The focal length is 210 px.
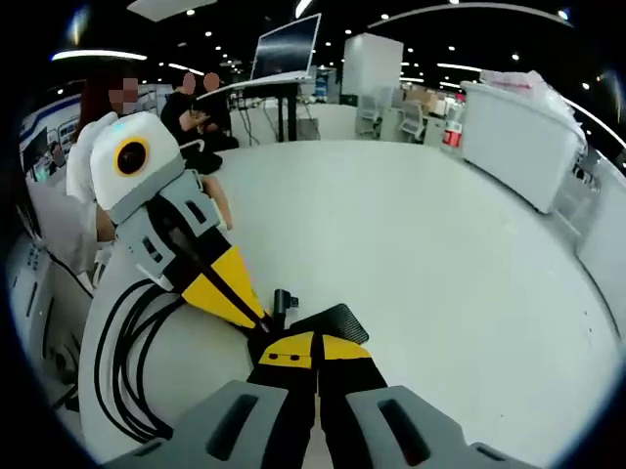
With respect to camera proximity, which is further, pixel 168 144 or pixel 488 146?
pixel 488 146

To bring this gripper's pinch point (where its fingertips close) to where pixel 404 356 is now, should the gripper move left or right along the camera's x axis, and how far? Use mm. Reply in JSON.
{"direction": "right", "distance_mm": 41}

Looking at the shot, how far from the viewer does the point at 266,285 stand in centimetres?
15.1

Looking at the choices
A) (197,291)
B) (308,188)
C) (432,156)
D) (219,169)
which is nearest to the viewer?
(197,291)

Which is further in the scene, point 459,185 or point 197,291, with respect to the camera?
point 459,185

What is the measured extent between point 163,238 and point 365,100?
14.803 feet

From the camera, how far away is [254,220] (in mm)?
217

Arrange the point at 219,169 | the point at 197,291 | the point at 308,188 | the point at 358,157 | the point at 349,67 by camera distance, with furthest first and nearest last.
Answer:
the point at 349,67 > the point at 358,157 > the point at 219,169 > the point at 308,188 > the point at 197,291

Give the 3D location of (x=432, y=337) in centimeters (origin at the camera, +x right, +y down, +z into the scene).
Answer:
(7.8, 7.3, 11.9)

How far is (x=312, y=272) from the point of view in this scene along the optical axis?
0.17 m

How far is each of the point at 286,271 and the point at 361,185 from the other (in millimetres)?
190

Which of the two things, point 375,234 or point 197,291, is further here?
point 375,234

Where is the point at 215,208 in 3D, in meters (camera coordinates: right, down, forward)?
(-0.076, -0.019, 0.132)

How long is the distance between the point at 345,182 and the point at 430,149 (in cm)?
45.5

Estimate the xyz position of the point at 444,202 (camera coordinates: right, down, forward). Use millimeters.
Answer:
(187, -50, 278)

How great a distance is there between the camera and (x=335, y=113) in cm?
165.7

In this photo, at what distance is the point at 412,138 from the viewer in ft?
9.17

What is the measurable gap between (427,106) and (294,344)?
3893 mm

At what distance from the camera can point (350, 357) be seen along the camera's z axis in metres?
0.08

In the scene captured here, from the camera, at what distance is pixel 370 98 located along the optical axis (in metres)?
3.51

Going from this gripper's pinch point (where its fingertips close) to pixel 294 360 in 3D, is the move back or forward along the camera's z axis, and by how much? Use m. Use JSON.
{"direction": "back", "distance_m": 0.054}

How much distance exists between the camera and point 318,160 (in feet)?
1.24

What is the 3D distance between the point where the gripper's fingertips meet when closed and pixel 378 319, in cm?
2.8

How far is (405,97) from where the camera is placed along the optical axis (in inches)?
118.67

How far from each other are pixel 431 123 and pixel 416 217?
288.8 cm

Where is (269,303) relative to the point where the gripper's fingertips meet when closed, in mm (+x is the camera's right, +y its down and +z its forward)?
(-50, -6, 12)

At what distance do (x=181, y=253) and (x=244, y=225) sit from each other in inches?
3.93
